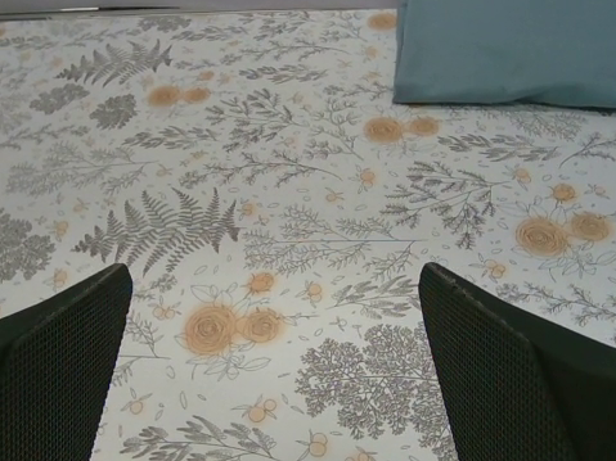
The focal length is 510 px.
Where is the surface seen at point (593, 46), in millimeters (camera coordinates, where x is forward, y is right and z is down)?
(521, 291, -188)

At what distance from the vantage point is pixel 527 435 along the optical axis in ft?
0.290

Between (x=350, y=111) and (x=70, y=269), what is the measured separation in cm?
32.0

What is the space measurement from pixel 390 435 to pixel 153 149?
36.3 centimetres

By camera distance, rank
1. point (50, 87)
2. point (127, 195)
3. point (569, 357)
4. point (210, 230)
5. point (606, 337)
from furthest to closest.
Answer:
point (50, 87) > point (127, 195) > point (210, 230) > point (606, 337) > point (569, 357)

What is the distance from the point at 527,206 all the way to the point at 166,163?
0.346 m

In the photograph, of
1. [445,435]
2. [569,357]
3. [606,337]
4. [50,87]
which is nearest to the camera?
[569,357]

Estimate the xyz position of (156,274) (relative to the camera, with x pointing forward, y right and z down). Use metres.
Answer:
(0.432, -0.132, 0.038)

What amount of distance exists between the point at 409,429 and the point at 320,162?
0.256m

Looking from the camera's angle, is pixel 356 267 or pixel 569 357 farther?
pixel 356 267

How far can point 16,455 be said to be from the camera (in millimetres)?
84

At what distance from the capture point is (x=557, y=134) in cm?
49.1

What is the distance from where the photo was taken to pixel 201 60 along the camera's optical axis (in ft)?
2.030

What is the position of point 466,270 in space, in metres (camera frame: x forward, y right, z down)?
(0.412, 0.126, 0.032)

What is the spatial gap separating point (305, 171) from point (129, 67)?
0.304 meters

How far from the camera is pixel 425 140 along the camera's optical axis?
50.2 cm

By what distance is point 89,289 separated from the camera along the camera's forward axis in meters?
0.117

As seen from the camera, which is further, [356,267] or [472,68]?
[472,68]

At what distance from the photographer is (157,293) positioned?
421 mm

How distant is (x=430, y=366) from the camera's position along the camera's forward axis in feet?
1.207

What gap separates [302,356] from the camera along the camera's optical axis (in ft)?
1.244

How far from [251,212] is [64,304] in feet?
1.188
